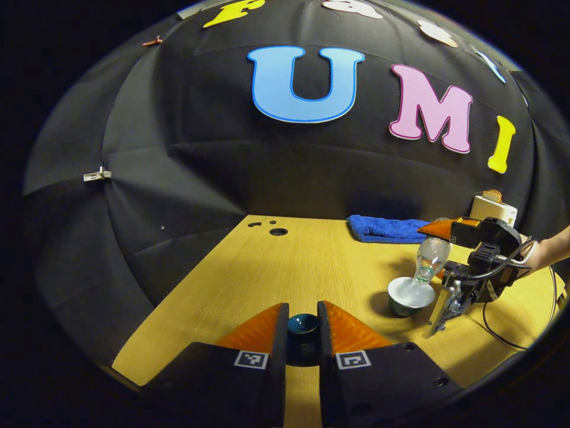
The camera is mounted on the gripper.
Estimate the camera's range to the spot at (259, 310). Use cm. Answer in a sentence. The distance between the lens and the spot at (259, 310) is 25.9 cm.
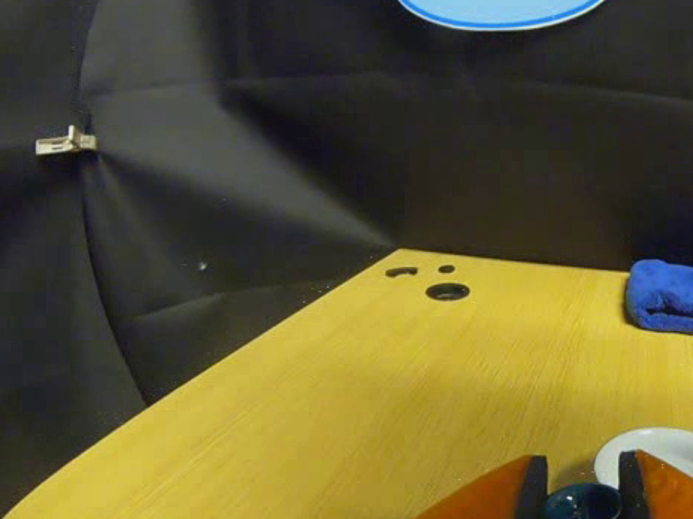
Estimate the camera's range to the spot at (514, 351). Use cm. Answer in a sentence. The distance between the lens and the spot at (514, 351) is 43.3 cm.
